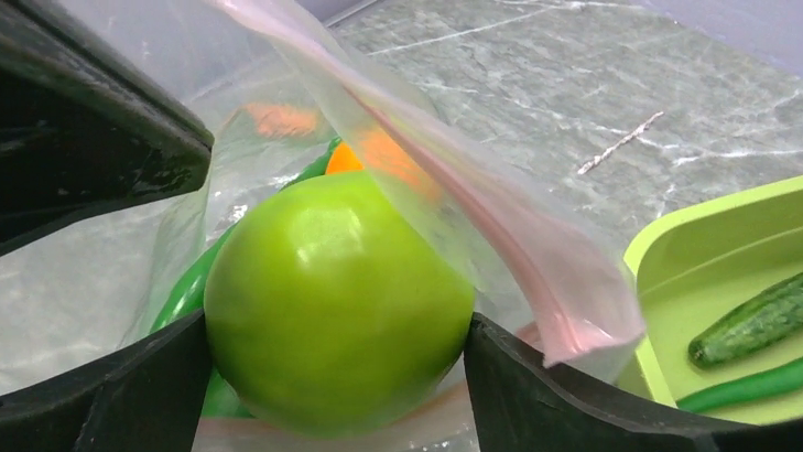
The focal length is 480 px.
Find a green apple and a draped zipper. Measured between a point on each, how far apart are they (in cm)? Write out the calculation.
Green apple: pixel (337, 298), depth: about 11.1 cm
Draped zipper: pixel (492, 226), depth: about 10.2 cm
Offset across the image: about 3.7 cm
Depth offset = 11.1 - 10.2 = 0.9 cm
Straight-line distance = sqrt(offset across the image^2 + depth offset^2) = sqrt(3.7^2 + 0.9^2) = 3.8 cm
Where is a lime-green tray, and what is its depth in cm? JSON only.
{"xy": [728, 259], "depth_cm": 28.7}
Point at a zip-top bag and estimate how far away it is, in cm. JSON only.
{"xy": [45, 320], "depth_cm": 33.4}
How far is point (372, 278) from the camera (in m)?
0.112
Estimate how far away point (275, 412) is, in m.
0.124
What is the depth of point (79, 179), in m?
0.091
